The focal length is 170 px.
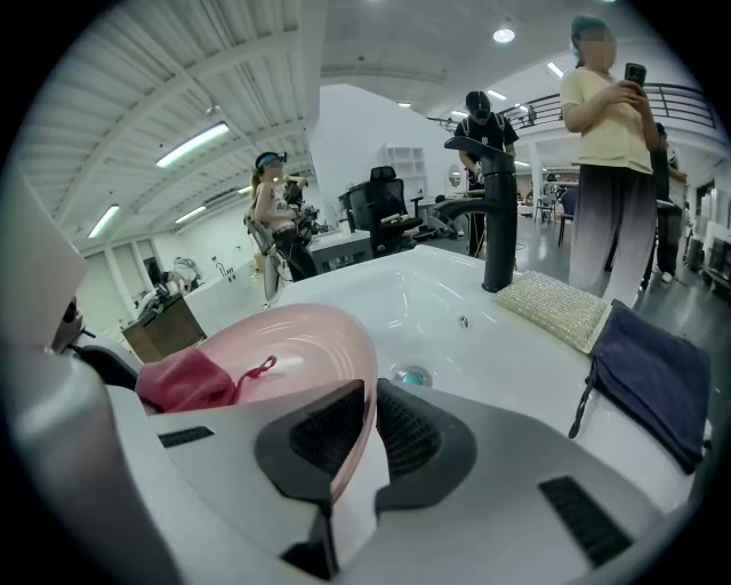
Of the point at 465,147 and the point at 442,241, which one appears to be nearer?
the point at 465,147

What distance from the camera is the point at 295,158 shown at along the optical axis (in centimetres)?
330.5

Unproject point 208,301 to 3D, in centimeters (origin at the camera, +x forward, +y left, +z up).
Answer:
(225.3, 267.4, -9.2)

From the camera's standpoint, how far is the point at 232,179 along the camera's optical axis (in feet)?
9.995

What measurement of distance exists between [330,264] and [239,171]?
14.029ft

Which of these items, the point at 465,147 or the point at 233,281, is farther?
the point at 233,281

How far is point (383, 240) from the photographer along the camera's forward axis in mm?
2241

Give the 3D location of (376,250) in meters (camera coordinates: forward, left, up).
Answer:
(2.317, -0.087, 0.611)

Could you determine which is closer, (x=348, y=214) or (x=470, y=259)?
(x=470, y=259)

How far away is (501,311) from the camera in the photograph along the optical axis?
0.589 feet

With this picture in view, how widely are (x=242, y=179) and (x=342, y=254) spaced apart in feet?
14.123

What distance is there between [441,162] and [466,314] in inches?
185.71

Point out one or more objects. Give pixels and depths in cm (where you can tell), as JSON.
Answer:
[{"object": "white sink basin", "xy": [457, 331], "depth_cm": 22.9}, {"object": "dark blue cloth", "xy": [651, 377]}, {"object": "beige sponge", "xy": [554, 306]}, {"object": "drain", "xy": [411, 375]}, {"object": "black tap", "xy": [493, 217], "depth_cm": 17.5}]

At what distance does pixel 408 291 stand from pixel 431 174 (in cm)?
434.3

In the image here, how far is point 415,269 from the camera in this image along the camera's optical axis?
36.8cm

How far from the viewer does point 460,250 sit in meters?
2.111

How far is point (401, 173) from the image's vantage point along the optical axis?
10.305ft

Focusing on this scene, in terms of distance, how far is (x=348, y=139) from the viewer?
2469 millimetres
